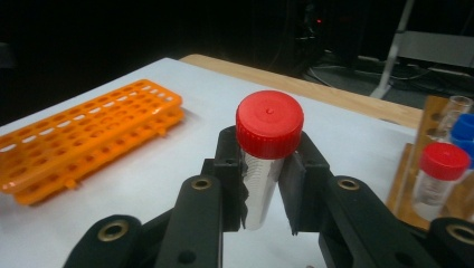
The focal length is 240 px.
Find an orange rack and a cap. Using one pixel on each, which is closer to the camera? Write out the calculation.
Orange rack: pixel (59, 147), depth ≈ 30.4 cm
Cap: pixel (268, 115), depth ≈ 7.7 cm
Depths: 7.7 < 30.4
Closer: cap
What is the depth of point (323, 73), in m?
1.872
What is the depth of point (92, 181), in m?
0.320
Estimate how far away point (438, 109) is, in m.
0.243
